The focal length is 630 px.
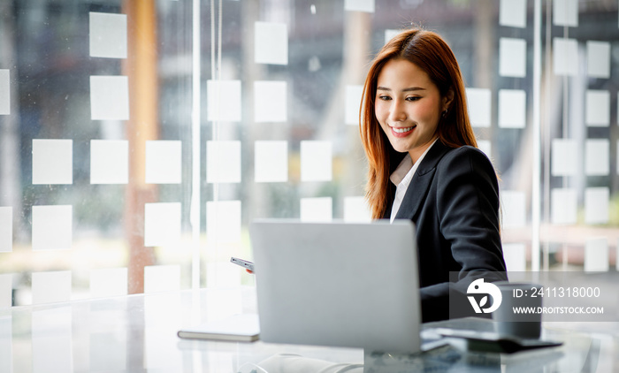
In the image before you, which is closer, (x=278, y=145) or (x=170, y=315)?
(x=170, y=315)

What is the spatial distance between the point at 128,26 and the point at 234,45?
58 centimetres

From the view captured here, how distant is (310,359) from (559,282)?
3664mm

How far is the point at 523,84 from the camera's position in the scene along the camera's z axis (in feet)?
13.8

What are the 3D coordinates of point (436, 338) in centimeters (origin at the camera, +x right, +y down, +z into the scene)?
(24, 29, 120)

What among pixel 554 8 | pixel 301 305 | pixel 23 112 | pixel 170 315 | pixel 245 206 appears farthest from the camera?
pixel 554 8

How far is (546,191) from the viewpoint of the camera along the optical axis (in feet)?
14.0

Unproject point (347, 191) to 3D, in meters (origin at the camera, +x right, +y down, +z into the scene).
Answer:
(0.23, 0.03, 3.76)

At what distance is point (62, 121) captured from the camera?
9.98 ft

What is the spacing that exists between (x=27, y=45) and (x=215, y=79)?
0.93 metres

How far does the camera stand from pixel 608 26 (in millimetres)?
4352

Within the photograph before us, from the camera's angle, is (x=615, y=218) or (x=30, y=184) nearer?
(x=30, y=184)

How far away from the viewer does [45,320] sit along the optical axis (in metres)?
1.59

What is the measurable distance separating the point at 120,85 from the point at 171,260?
3.13 feet

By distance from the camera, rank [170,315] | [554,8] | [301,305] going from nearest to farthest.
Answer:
[301,305]
[170,315]
[554,8]

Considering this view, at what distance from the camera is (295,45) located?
361 centimetres

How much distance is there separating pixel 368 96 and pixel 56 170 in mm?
1794

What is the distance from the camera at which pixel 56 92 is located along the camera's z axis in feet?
9.93

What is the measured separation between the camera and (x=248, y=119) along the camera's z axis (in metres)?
3.48

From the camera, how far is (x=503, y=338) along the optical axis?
119 centimetres

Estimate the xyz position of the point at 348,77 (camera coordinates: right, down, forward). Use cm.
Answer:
(24, -66, 375)

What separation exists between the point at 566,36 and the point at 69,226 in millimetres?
3382

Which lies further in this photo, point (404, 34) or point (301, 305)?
point (404, 34)
